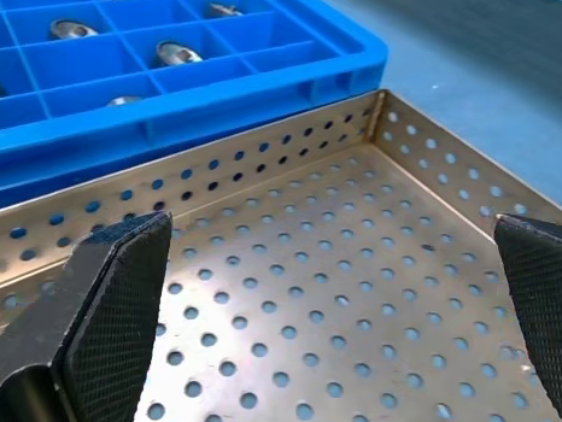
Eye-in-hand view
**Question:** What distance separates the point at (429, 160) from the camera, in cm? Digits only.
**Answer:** 27

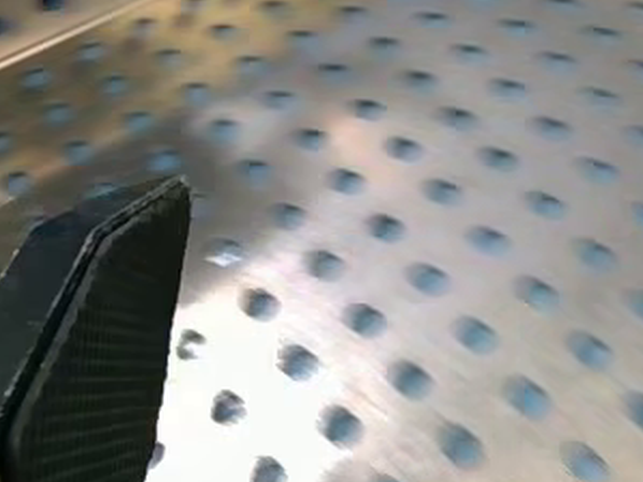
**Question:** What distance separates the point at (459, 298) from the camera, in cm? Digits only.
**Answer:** 17

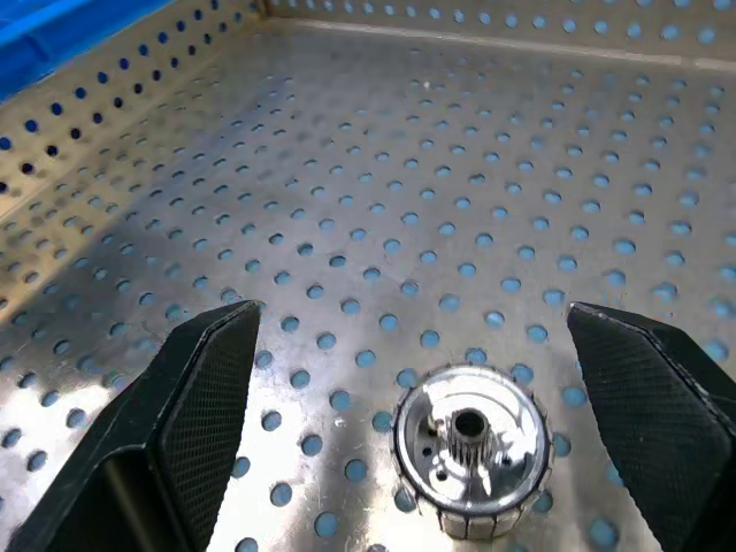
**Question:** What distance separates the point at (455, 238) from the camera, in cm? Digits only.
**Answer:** 17

